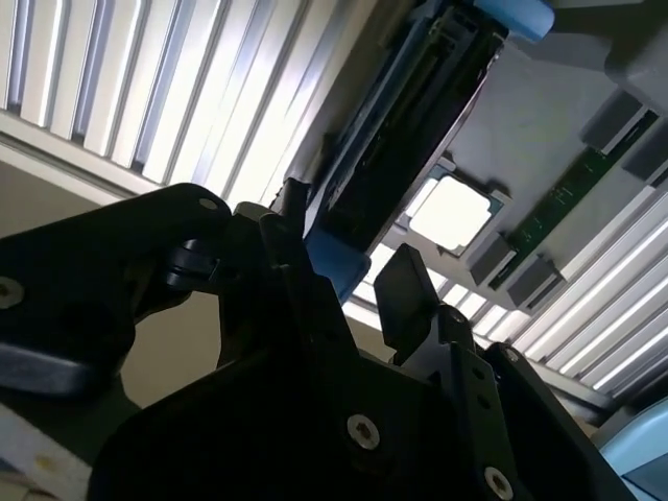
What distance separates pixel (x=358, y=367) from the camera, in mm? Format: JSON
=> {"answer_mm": 79}
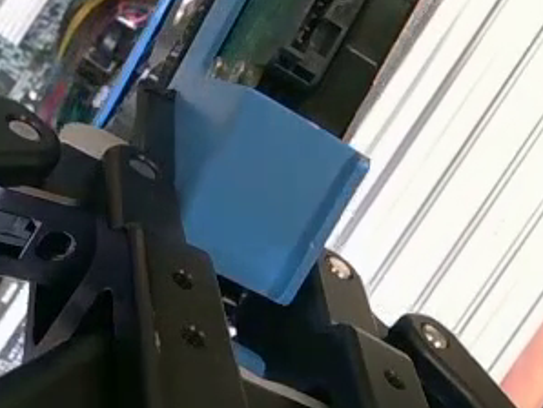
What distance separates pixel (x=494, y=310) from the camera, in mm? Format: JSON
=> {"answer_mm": 585}
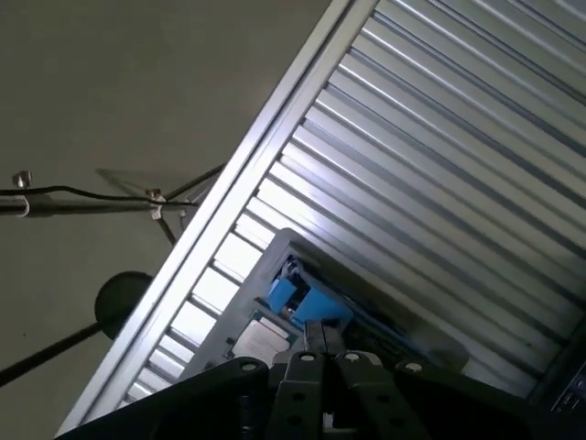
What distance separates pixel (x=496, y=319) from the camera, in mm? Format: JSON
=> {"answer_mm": 338}
